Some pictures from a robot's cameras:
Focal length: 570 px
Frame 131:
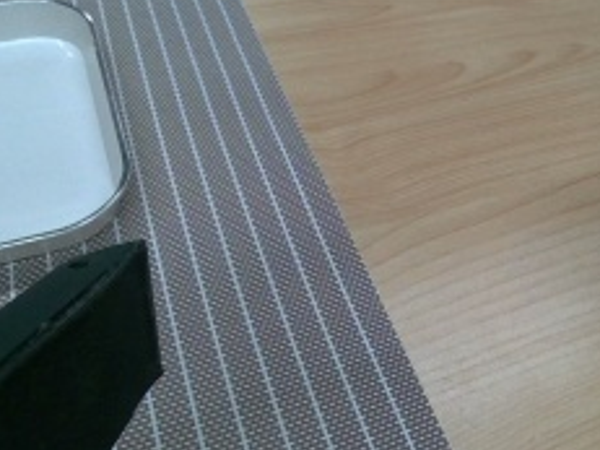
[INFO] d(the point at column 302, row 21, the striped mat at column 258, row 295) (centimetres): 18.1
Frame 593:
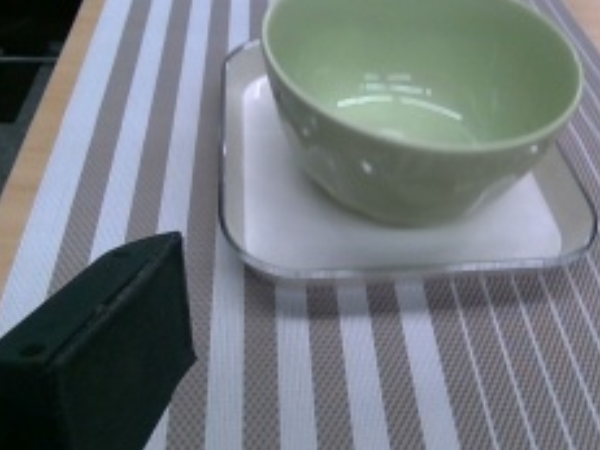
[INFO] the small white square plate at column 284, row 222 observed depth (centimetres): 23.3
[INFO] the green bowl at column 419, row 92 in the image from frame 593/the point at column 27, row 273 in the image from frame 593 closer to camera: point at column 27, row 273 in the image from frame 593
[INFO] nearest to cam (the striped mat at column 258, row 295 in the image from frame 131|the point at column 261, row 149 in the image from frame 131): striped mat at column 258, row 295 in the image from frame 131
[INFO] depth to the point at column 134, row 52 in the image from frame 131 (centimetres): 30.5
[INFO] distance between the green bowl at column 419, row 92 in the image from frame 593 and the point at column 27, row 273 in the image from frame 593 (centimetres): 18.0
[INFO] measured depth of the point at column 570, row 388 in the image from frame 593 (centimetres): 18.6
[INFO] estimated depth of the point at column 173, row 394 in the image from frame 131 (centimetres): 19.6
